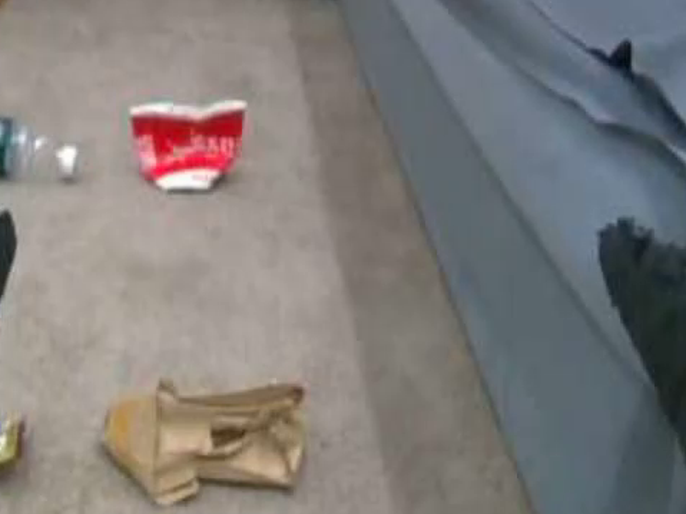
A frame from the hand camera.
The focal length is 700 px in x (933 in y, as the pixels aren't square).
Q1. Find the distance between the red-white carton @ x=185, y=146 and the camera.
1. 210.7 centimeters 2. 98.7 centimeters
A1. 2

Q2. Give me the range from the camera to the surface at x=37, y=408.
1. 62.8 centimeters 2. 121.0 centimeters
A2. 1

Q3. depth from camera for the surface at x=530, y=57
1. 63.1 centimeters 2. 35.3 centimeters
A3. 1

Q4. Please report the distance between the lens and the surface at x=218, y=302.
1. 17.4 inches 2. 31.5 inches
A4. 2

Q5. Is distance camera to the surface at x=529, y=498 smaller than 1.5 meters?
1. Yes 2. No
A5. 1

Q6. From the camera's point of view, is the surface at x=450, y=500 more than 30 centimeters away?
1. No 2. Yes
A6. 2

